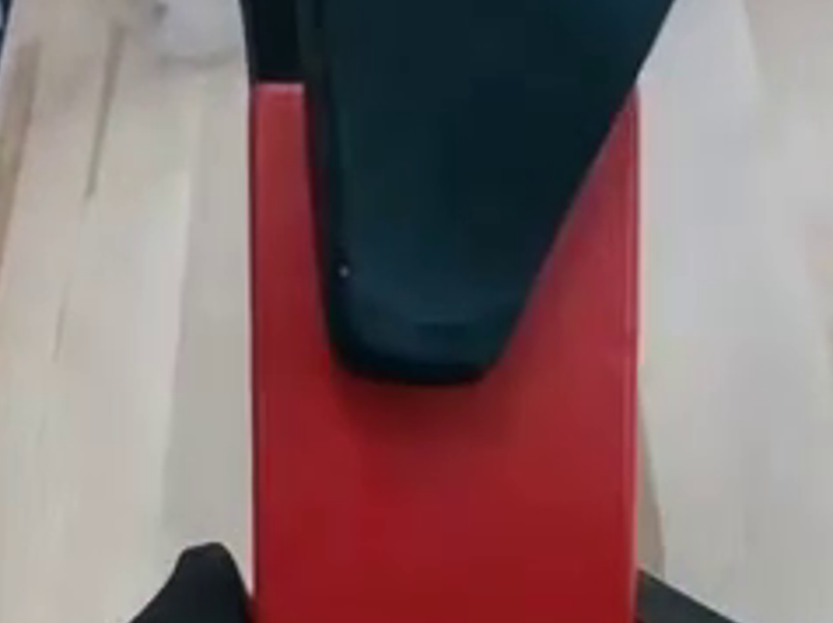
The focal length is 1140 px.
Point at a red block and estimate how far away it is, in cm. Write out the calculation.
Position in the image: (446, 495)
Edges: (257, 467), (635, 467)
Size in pixels = 635 - 257 = 378 px
True size: about 2.9 cm
Distance = focal length * true size / size in pixels = 1140 * 2.9 / 378 = 8.7 cm
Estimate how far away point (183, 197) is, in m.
0.378
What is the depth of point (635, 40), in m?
0.075
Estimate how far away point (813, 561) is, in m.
0.241
